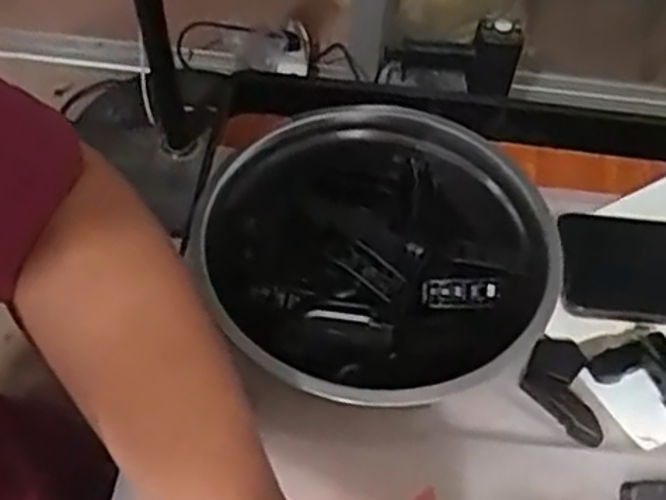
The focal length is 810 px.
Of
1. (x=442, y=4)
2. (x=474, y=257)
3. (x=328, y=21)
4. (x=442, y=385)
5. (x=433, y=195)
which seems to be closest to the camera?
(x=442, y=385)

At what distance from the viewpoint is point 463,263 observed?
1.504ft

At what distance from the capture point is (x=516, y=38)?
1219 millimetres

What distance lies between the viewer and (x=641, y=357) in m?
0.471

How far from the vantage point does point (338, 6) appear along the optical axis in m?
1.569

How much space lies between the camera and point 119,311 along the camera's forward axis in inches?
12.54

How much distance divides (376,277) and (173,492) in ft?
0.605

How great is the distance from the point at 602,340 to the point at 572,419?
0.060 metres

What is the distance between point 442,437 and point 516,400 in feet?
0.177

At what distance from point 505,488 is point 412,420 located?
2.37 inches

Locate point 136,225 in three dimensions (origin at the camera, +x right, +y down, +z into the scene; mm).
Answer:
(-86, -11, 357)

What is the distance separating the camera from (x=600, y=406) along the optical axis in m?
0.461

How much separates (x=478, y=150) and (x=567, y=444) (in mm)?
183

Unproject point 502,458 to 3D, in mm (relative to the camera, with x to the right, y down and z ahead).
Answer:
(92, 113, 437)

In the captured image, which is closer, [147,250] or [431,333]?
[147,250]

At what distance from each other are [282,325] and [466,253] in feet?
0.370

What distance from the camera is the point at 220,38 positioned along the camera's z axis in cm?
141.2

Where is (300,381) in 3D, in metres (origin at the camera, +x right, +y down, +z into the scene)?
(-0.016, 0.066, 0.407)

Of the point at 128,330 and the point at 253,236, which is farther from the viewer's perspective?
the point at 253,236

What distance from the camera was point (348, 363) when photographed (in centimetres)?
44.2

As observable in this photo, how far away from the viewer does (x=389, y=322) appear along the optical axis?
429 mm

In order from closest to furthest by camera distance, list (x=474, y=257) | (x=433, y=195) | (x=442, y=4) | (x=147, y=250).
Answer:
(x=147, y=250) → (x=474, y=257) → (x=433, y=195) → (x=442, y=4)

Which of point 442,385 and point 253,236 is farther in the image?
point 253,236
